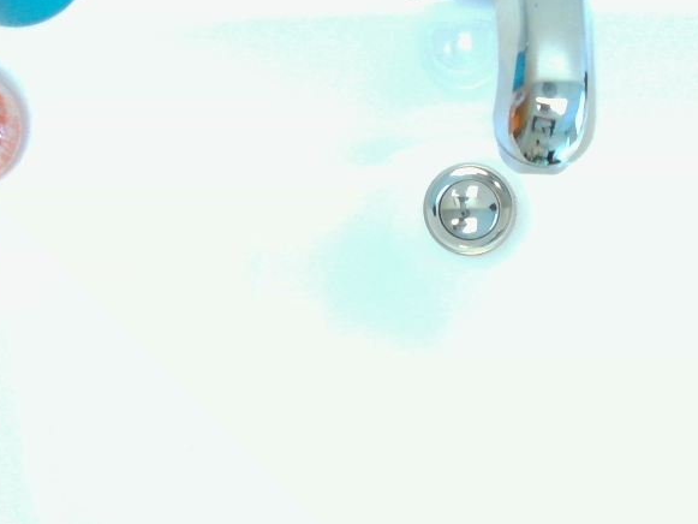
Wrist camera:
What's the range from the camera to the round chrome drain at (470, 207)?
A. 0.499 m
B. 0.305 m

A. 0.499 m

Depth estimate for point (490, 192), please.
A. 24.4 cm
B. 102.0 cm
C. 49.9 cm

C. 49.9 cm

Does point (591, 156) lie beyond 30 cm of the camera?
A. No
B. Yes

B. Yes

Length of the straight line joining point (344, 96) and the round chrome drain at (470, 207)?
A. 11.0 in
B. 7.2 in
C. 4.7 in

C. 4.7 in

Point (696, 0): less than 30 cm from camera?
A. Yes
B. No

B. No

